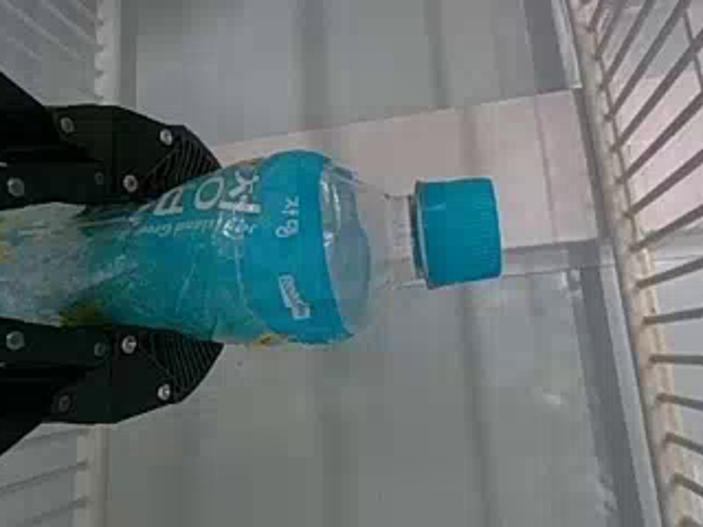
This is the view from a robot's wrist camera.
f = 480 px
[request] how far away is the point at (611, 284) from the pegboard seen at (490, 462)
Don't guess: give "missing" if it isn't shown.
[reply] missing
[request] Straight-line distance, the point at (627, 150) to the point at (192, 306)?
[reply] 21.9cm
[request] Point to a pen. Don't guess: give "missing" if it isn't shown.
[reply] missing
[request] Is it the blue bottle seen at (264, 253) or the point at (649, 284) that's closer to the camera? Don't guess: give "missing" if it isn't shown.
[reply] the blue bottle seen at (264, 253)
[request] the point at (653, 110) further than 10cm from cam
Reply YES or NO.
[reply] YES
